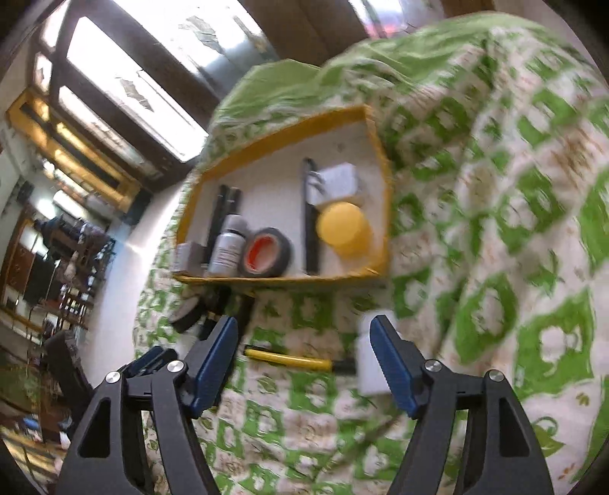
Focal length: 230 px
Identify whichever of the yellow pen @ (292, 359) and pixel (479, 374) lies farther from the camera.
the yellow pen @ (292, 359)
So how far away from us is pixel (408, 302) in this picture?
167 millimeters
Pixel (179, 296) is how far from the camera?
312 millimeters
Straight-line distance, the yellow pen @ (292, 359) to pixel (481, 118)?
280 millimeters
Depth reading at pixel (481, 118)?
138 millimeters
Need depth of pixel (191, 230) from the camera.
338 millimeters
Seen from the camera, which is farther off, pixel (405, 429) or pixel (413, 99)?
pixel (413, 99)
